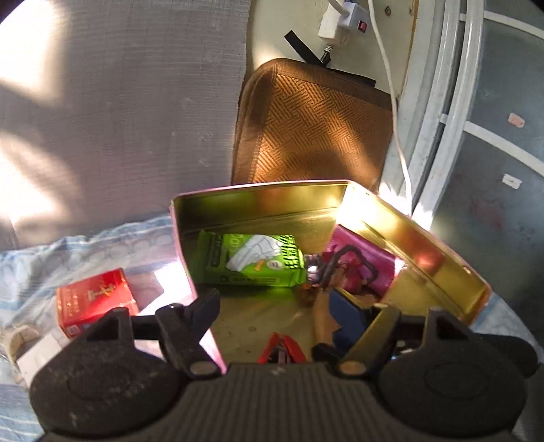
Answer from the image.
How far off is pixel (413, 243) from whoever took this picture? Report lengths in m. Close to 0.339m.
Let me know the depth of pixel (84, 299). Report lengths in m. Its depth is about 0.193m.
Work out how far pixel (104, 61) is from the camera's viewpoint. Report lengths in m. 0.182m.
what depth is pixel (413, 182) at
Report lengths in m. The camera is 0.524m from pixel (413, 182).
How much distance separates the camera from pixel (456, 196)? Report lengths in m. Depth: 0.432m.
Between pixel (351, 274) and pixel (127, 335), which is further from where the shot was taken? pixel (351, 274)
